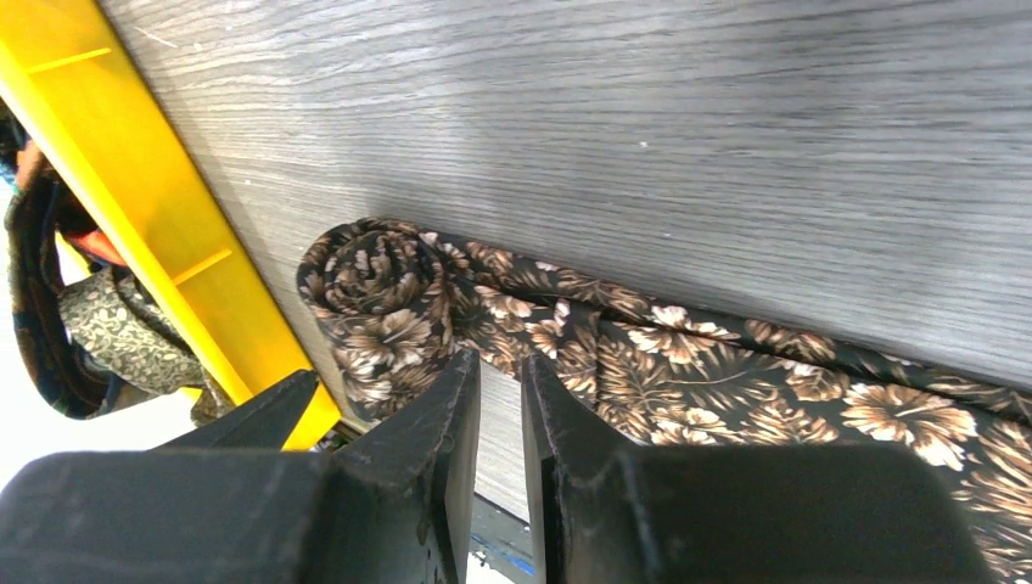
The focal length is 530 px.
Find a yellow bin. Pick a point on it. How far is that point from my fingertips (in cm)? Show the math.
Where the fingertips would meet: pixel (498, 362), depth ~ 14.9 cm
Yellow bin: pixel (73, 88), depth ~ 26.2 cm
Forward = object depth - fingertip depth = 26.2 - 14.9 = 11.3 cm
Right of the fingertips ~ -21.7 cm
Down from the fingertips ~ -12.4 cm
Total distance = sqrt(forward**2 + right**2 + down**2) = sqrt(11.3**2 + (-21.7)**2 + (-12.4)**2) = 27.4 cm
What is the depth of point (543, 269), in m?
0.171
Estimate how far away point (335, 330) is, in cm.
18.1
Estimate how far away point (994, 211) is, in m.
0.094
